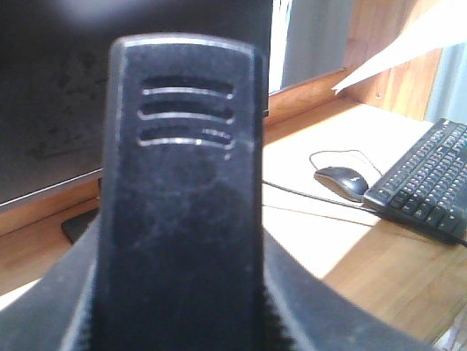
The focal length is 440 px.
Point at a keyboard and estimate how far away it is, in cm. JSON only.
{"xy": [425, 184], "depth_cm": 77.2}
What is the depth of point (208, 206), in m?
0.076
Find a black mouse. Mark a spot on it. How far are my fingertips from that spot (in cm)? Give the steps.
Where the fingertips would meet: pixel (173, 241), depth ≈ 12.0 cm
Black mouse: pixel (341, 181), depth ≈ 80.4 cm
Ahead = object depth − fingertip depth = 80.4 − 12.0 = 68.4 cm
Right of the fingertips ≈ 30.9 cm
Down from the fingertips ≈ 5.9 cm
Total distance = √(ahead² + right² + down²) = √(68.4² + 30.9² + 5.9²) = 75.3 cm
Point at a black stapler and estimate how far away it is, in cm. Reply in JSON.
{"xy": [185, 158], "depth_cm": 8.0}
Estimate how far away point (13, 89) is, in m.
0.483
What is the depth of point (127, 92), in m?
0.083
